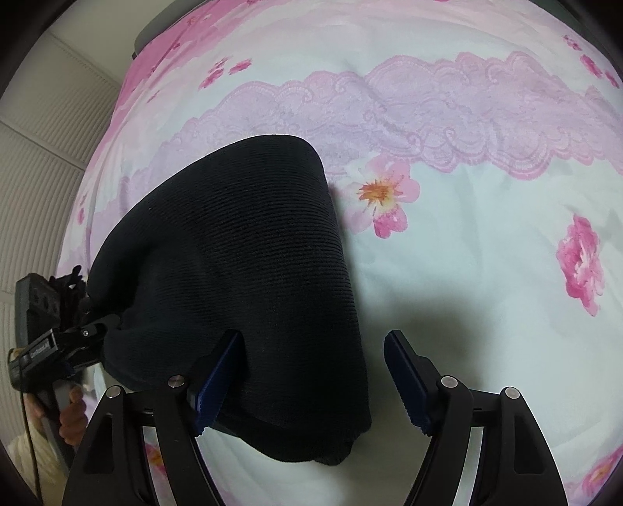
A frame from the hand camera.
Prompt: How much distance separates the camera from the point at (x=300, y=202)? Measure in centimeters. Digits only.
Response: 10.6

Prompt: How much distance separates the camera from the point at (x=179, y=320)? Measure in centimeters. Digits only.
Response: 12.5

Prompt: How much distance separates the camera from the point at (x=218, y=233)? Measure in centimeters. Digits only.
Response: 10.5

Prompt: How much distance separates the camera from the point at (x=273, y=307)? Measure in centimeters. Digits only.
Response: 10.2

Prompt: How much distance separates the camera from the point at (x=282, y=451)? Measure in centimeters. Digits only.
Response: 9.5

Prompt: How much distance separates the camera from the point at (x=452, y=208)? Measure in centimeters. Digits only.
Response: 13.2

